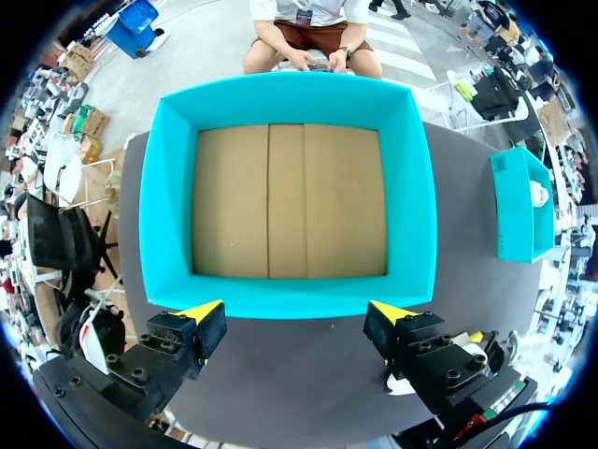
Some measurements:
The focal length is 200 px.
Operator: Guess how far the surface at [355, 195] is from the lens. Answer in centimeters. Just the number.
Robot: 33.3
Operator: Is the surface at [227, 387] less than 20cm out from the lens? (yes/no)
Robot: no
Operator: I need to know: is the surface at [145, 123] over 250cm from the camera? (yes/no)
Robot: no
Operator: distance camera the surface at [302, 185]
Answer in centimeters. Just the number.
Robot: 33.2
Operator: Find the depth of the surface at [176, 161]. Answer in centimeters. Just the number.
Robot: 26.9
